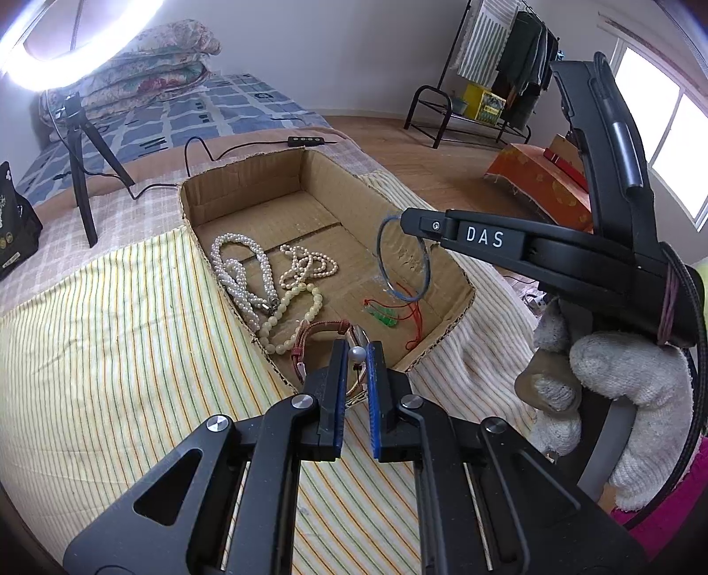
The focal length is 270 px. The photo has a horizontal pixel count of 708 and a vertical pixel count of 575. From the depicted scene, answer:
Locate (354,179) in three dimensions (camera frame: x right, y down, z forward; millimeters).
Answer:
(-1, -107, 280)

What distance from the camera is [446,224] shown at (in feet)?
0.388

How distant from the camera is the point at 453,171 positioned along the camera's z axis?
1381 mm

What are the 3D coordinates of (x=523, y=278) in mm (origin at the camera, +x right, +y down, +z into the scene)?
(645, -4, 906)

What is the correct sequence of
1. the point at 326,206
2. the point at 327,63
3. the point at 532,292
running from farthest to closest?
the point at 327,63
the point at 532,292
the point at 326,206

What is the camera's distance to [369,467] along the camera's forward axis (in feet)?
0.529

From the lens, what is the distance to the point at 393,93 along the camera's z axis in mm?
1662

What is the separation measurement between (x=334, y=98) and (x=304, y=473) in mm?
1896

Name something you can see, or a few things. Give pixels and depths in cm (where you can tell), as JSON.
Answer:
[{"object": "cream bead strand", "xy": [292, 310]}, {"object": "pink-strapped watch", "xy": [328, 332]}, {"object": "small silver bead earring", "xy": [357, 353], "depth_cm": 11.7}, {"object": "thin blue bangle", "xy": [401, 261]}, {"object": "cardboard box", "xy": [248, 195], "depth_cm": 29.1}]

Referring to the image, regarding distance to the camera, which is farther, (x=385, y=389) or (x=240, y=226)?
(x=240, y=226)

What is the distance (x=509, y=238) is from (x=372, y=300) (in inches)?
6.65

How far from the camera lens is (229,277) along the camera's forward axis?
0.198m

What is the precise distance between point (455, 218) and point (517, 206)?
156.4 cm

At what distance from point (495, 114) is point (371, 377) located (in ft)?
7.803

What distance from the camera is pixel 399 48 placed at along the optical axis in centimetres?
135.7

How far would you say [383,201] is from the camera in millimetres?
265

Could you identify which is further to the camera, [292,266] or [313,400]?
[292,266]

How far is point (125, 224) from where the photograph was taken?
24.9 cm
